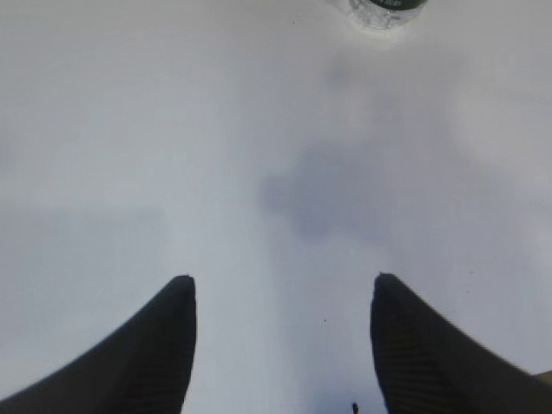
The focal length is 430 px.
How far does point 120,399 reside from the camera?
67 mm

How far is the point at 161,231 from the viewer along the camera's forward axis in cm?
28.4

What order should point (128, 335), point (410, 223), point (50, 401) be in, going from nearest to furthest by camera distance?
point (50, 401) < point (128, 335) < point (410, 223)

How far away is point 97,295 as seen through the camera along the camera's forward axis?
0.27 metres

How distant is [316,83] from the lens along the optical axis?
31.0cm

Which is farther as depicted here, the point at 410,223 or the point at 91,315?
the point at 410,223

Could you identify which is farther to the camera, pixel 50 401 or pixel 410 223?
pixel 410 223

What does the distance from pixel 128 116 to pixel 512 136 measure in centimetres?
27.6

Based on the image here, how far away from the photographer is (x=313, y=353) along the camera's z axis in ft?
0.91

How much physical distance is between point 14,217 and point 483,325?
0.32m

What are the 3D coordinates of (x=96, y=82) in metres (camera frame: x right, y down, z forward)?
(-0.125, -0.087, 0.297)

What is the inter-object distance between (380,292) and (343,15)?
0.27 m

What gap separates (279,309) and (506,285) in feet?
0.51

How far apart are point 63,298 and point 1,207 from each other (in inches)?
2.85

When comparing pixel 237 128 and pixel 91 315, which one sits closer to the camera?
pixel 91 315

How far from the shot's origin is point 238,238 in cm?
28.7

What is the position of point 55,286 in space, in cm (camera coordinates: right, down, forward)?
(-13.9, 5.0, 27.3)

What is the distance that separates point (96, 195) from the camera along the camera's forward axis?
0.933 feet

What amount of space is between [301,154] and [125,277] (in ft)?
0.47

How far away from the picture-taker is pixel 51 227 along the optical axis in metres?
0.28

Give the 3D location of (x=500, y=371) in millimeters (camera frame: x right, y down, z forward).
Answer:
(38, 28, 75)

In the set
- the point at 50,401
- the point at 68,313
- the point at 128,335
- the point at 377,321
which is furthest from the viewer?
the point at 68,313

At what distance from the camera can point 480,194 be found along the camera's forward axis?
305mm
